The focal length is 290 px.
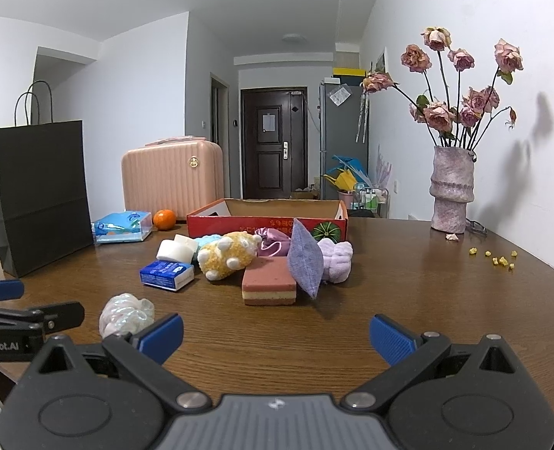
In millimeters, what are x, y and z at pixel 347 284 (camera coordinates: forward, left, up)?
(429, -109, -91)

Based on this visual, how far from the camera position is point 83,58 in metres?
2.578

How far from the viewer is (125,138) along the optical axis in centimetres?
296.9

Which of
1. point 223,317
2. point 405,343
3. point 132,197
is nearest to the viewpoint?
point 405,343

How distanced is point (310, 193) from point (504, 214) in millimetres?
3932

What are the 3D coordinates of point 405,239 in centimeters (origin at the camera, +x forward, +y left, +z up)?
(64.3, -31.0, -3.2)

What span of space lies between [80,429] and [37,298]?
504 millimetres

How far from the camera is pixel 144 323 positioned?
0.863ft

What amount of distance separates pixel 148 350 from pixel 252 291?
10.97 inches

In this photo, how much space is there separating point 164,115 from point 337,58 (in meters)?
2.471

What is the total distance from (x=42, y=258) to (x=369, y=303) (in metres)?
0.678

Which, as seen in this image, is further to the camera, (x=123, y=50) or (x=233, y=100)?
(x=233, y=100)

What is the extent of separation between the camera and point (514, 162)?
616mm

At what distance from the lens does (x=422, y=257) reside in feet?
1.733

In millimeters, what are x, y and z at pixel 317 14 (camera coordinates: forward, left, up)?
(2746, -481, 2551)

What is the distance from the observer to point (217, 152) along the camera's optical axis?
0.848 metres

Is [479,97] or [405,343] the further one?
[479,97]

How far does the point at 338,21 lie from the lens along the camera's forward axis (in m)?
2.747

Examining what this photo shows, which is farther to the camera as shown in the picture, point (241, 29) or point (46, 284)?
point (241, 29)

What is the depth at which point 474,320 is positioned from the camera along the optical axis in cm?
30.2

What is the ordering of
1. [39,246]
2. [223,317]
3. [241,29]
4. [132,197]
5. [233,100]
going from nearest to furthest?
[223,317] → [39,246] → [132,197] → [241,29] → [233,100]

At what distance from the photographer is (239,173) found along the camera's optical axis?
506.6 centimetres

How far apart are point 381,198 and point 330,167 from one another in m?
1.167
